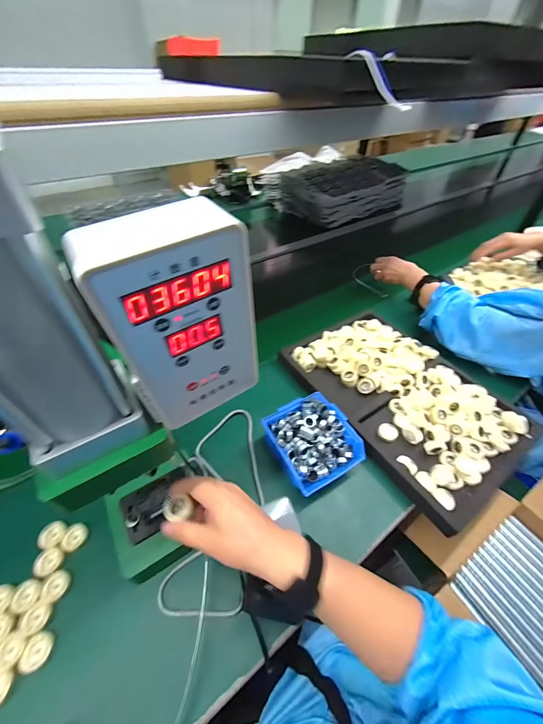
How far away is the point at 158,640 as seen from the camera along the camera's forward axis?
1.178 ft

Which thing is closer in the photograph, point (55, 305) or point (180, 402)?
point (55, 305)

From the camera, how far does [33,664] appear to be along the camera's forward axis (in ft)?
1.045

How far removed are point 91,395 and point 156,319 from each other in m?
0.079

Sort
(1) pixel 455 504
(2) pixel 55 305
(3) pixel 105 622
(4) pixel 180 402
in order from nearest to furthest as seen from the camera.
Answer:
(2) pixel 55 305 → (4) pixel 180 402 → (3) pixel 105 622 → (1) pixel 455 504

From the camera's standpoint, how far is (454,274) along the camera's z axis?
85.0 cm

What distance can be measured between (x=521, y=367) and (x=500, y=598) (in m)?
0.436

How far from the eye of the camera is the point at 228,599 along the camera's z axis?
1.282 feet

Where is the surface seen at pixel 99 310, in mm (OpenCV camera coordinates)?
(-87, -26, 145)

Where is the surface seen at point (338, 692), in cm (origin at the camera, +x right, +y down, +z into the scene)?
(9.2, 45.5, 39.6)

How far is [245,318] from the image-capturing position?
207 mm

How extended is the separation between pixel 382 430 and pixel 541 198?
1234 mm

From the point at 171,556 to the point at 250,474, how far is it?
0.154 m

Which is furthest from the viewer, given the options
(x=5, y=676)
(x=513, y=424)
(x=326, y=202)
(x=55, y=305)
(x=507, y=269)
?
(x=326, y=202)

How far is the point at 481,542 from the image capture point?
1.792ft

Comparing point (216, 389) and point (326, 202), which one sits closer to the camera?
point (216, 389)

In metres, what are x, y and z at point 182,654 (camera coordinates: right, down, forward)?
(-0.107, 0.353, 0.346)

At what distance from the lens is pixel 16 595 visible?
35.8 centimetres

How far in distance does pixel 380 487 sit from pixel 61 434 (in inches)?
17.89

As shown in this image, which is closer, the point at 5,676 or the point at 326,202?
the point at 5,676

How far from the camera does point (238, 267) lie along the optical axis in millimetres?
177

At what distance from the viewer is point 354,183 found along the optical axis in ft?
4.020

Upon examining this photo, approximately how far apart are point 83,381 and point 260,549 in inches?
9.16
